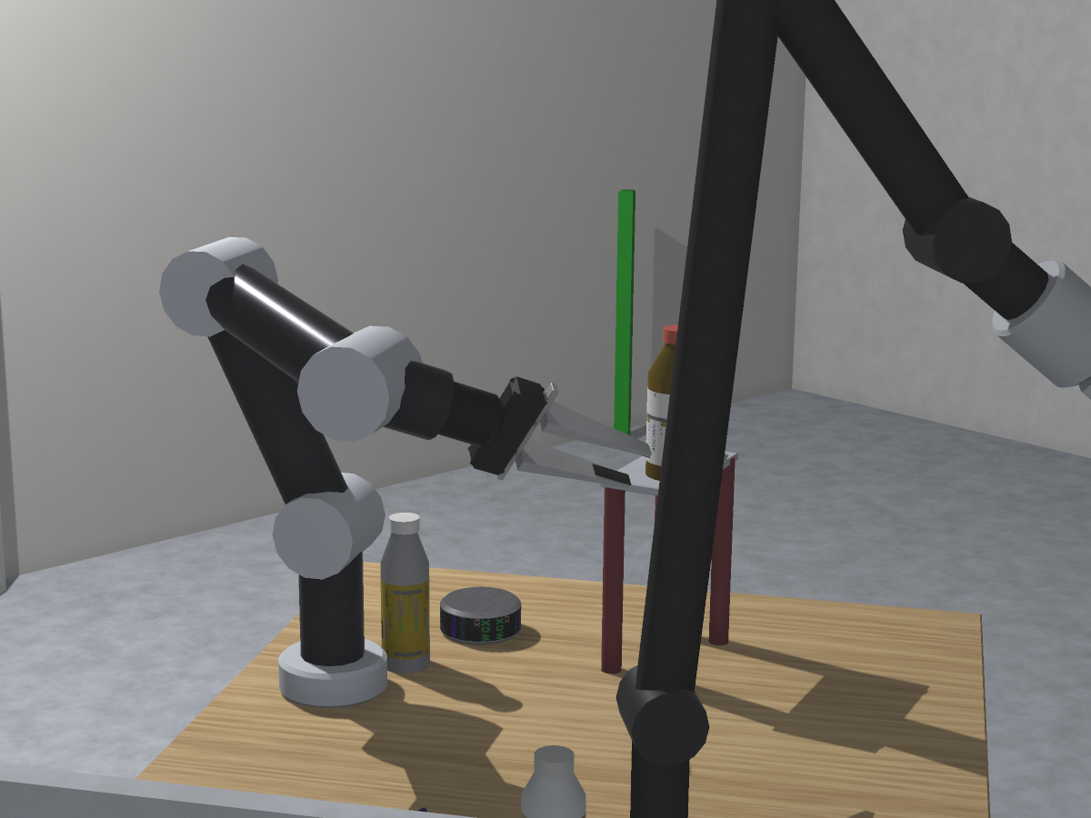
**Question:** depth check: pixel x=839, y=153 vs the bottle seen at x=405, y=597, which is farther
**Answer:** Of pixel x=839, y=153 and the bottle seen at x=405, y=597, the more remote from the camera is pixel x=839, y=153.

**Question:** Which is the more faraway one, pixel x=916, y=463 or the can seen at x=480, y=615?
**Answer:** Between pixel x=916, y=463 and the can seen at x=480, y=615, the object deeper in the scene is pixel x=916, y=463.

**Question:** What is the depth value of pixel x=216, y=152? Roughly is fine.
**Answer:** Measured from the camera, pixel x=216, y=152 is 4.0 meters away.

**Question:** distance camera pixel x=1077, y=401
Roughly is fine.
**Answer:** The depth of pixel x=1077, y=401 is 4.8 meters.

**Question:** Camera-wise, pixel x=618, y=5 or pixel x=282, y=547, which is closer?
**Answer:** Between pixel x=618, y=5 and pixel x=282, y=547, the one more in the foreground is pixel x=282, y=547.

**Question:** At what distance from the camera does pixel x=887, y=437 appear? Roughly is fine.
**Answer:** Pixel x=887, y=437 lies at roughly 5.0 meters from the camera.

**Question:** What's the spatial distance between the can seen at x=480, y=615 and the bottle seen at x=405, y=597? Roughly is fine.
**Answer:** From the can seen at x=480, y=615 to the bottle seen at x=405, y=597 it is 0.1 meters.

